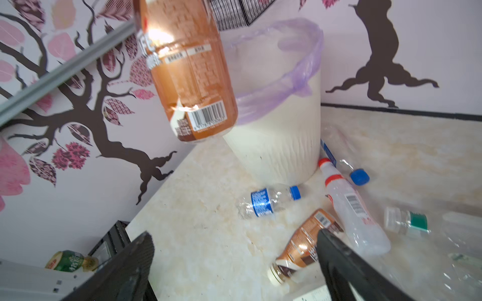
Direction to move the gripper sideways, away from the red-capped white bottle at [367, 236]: left.
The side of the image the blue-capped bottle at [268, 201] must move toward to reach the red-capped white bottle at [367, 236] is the right.
